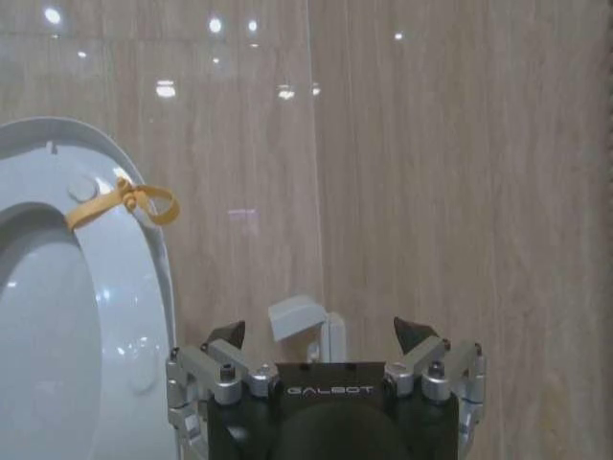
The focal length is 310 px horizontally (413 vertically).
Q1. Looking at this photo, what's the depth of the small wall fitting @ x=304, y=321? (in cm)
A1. 61.4

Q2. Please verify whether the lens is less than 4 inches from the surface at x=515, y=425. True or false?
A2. false

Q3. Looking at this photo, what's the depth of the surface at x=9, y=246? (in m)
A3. 0.415

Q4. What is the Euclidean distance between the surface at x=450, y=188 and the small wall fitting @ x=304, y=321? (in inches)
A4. 14.6

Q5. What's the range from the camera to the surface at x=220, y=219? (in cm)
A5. 72.2

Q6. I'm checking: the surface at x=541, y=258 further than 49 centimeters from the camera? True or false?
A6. false

